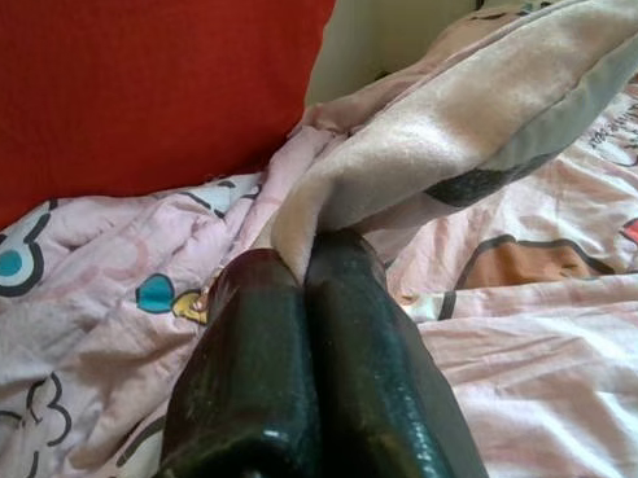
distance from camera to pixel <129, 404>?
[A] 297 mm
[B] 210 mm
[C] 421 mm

C

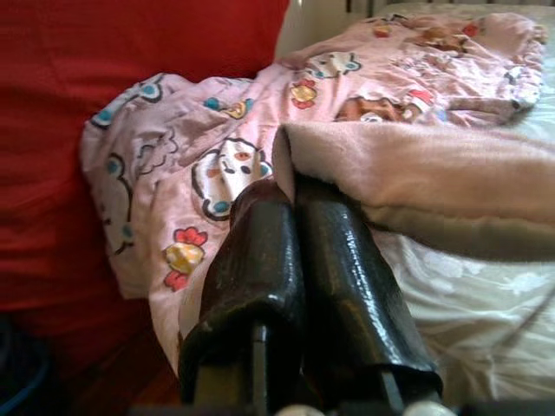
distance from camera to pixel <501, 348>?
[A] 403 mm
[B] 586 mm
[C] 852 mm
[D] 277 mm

A

